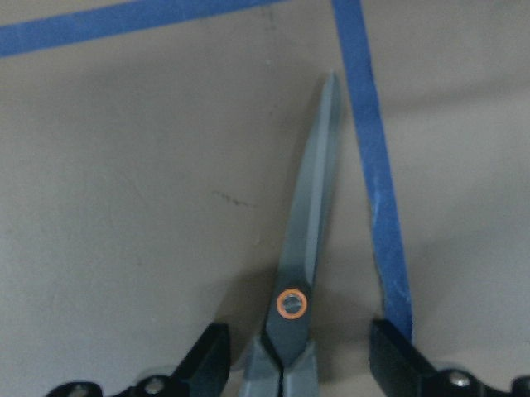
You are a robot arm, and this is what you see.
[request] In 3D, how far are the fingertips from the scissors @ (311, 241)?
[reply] About 48 mm.
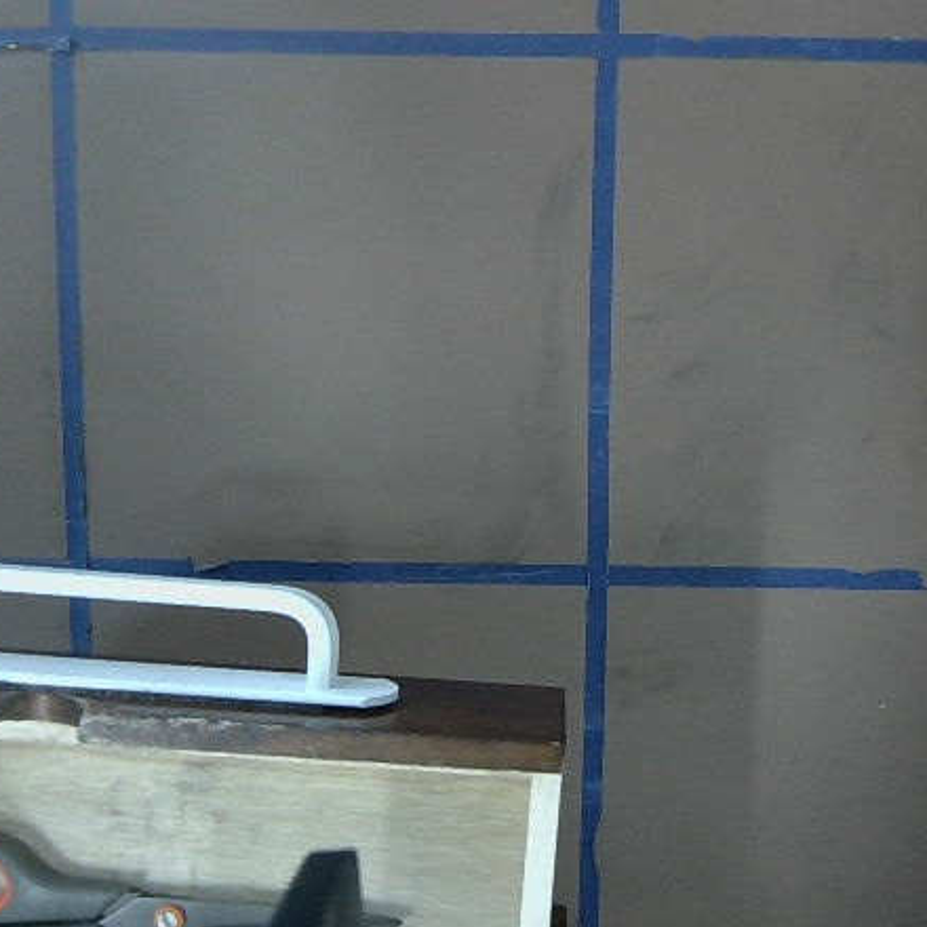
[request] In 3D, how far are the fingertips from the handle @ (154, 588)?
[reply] About 209 mm.
